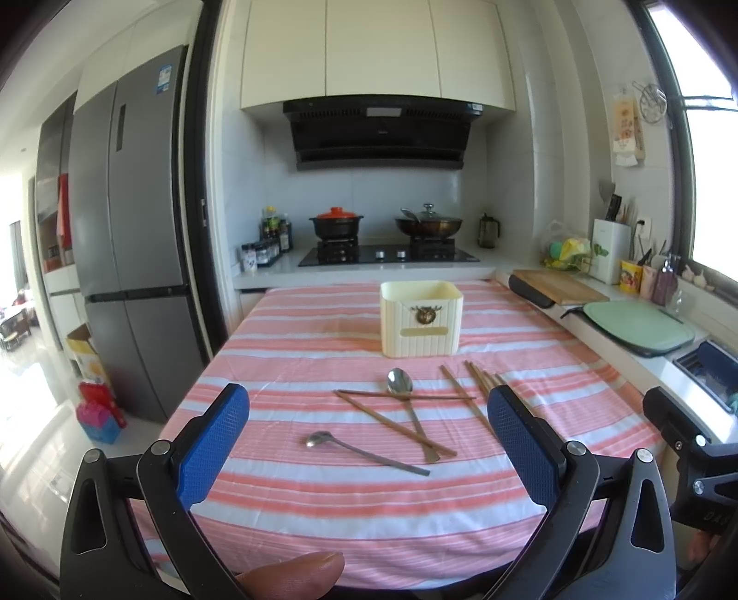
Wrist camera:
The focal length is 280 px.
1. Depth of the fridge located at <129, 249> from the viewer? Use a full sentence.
The z-distance from the camera to the fridge located at <129, 249> is 88.2 cm.
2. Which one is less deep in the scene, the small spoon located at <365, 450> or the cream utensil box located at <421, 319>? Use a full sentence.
Looking at the small spoon located at <365, 450> and the cream utensil box located at <421, 319>, the camera sits closer to the small spoon.
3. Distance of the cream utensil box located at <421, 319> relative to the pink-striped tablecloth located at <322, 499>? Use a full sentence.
The real-world distance between the pink-striped tablecloth located at <322, 499> and the cream utensil box located at <421, 319> is approximately 36.6 cm.
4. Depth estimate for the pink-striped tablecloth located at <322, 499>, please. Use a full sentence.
Along the camera's viewing axis, the pink-striped tablecloth located at <322, 499> is 27.1 cm out.
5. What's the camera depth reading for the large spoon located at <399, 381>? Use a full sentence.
The distance between the camera and the large spoon located at <399, 381> comes out to 46.7 cm.
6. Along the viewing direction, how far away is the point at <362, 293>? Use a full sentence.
The point at <362, 293> has a depth from the camera of 94.8 cm.
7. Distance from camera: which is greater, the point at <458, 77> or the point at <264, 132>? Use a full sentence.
Comparing the point at <458, 77> with the point at <264, 132>, the object at greater depth is the point at <264, 132>.
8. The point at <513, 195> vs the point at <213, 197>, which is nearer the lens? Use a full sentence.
Weighing the point at <513, 195> against the point at <213, 197> for camera distance, the nearer is the point at <213, 197>.
